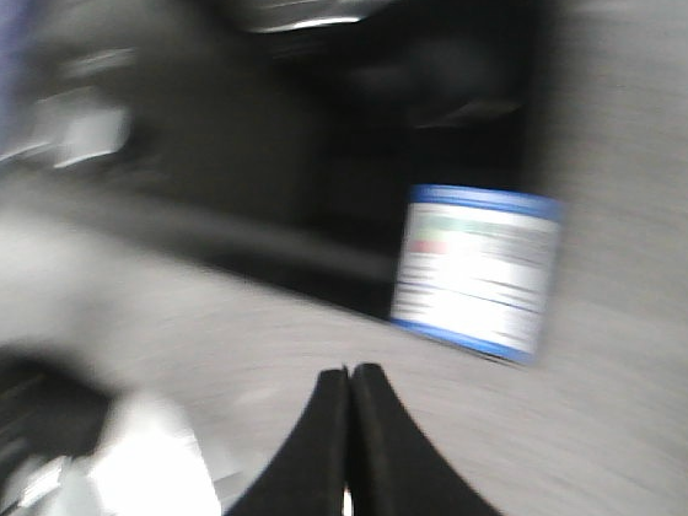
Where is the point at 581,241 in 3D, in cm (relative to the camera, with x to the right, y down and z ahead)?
(9.6, -0.7, 24.2)

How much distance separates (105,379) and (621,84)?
0.363m

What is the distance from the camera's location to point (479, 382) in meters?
0.253

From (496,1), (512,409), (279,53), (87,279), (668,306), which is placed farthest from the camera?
(87,279)

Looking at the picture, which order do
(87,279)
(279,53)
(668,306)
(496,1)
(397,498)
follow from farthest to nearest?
(87,279) → (279,53) → (496,1) → (668,306) → (397,498)

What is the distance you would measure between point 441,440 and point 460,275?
7.1 centimetres

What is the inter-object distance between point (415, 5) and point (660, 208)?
0.568 feet

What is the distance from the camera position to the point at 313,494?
6.9cm

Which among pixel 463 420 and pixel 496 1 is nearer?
pixel 463 420

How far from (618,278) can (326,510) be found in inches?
7.76

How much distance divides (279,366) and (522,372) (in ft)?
0.446

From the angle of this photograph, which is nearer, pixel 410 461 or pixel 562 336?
pixel 410 461

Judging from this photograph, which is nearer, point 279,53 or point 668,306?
point 668,306

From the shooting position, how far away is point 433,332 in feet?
0.834

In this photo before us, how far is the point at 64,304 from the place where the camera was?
1.574ft

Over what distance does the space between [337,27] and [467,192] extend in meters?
0.162

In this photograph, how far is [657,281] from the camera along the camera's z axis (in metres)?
0.222

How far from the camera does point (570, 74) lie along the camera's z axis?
0.262 meters

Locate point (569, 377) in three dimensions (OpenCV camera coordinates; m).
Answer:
(0.087, 0.046, 0.233)

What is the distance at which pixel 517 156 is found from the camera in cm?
26.7

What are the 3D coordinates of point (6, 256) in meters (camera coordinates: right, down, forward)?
(-0.307, -0.002, 0.559)

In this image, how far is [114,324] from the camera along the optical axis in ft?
1.414

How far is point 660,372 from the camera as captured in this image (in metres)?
0.214
